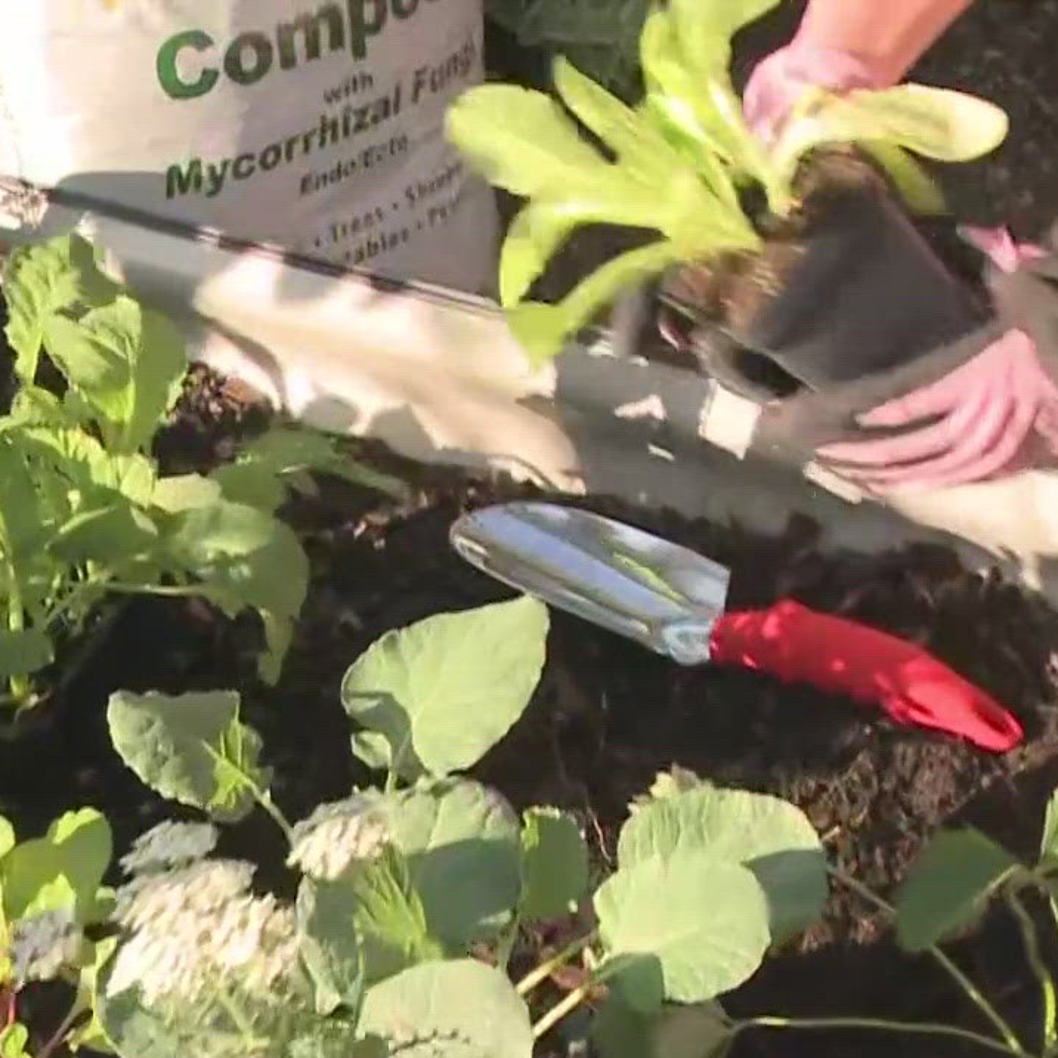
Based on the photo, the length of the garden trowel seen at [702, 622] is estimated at 0.27 m.
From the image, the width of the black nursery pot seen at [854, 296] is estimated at 0.11 m.
